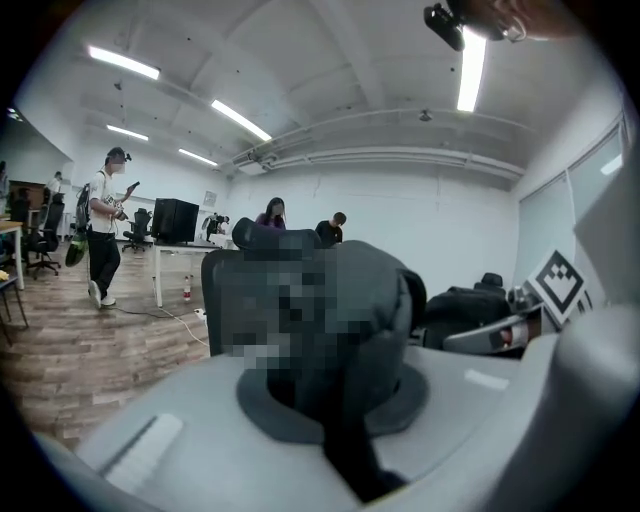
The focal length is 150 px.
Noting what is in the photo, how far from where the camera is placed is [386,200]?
2.630 metres

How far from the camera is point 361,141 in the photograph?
2.732 meters

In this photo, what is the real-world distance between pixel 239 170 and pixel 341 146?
418.9 centimetres

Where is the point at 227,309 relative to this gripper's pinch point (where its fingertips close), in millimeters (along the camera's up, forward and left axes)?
(-133, 330, 327)

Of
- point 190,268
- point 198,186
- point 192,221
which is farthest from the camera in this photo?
point 198,186

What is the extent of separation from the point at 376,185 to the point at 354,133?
1.372 meters

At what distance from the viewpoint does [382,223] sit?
104.10 inches

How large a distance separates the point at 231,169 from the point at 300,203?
3.757 m

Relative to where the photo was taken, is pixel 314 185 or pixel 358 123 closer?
pixel 358 123

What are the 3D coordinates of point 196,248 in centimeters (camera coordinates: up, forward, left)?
(6.7, 153.7, 155.2)

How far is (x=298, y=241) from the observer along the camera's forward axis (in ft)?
2.154

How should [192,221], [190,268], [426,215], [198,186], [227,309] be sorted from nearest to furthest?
[227,309]
[192,221]
[426,215]
[190,268]
[198,186]

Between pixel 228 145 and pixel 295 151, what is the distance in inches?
91.03

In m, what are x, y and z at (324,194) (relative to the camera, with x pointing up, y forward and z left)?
(1.350, 3.276, -0.041)

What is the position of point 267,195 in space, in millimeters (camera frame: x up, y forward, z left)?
(1753, 4191, 1649)

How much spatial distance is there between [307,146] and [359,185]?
1.831 m

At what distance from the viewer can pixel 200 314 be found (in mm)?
1396

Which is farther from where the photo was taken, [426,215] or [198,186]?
[198,186]

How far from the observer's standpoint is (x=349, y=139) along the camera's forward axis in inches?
112.54

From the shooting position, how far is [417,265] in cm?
232.7

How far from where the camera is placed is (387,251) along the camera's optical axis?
2.581m

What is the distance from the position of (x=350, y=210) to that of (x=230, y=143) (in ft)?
13.795

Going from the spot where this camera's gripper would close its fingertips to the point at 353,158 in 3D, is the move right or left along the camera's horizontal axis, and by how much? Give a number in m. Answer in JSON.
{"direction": "right", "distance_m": 0.575}

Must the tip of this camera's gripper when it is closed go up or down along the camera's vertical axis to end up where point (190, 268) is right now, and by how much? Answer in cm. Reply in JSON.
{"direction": "down", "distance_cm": 27.5}

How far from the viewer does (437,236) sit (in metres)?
2.191

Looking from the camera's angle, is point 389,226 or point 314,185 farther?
point 314,185

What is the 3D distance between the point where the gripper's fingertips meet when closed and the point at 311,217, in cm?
339.9
